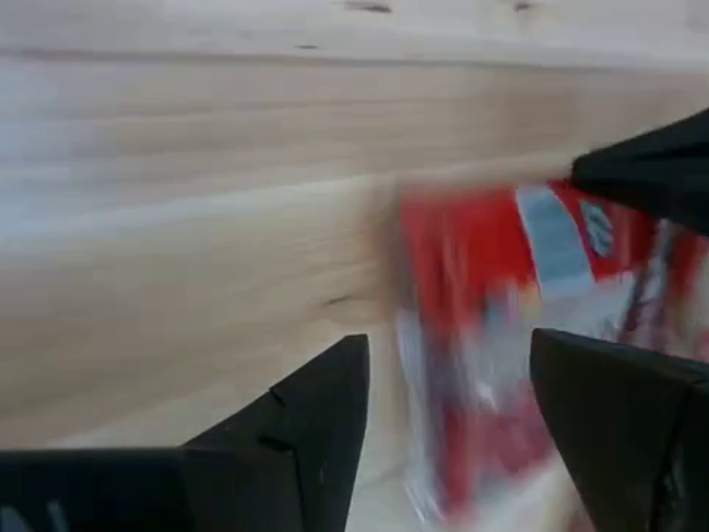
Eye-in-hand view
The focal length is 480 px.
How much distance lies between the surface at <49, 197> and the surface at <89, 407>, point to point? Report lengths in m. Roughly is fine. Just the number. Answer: 0.04
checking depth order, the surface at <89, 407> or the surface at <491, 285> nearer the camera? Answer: surface at <89, 407>
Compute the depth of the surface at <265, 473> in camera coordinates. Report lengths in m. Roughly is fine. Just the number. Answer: 0.06
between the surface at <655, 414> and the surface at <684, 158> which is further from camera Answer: surface at <684, 158>
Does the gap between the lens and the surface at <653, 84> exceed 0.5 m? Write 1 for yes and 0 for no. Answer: 0
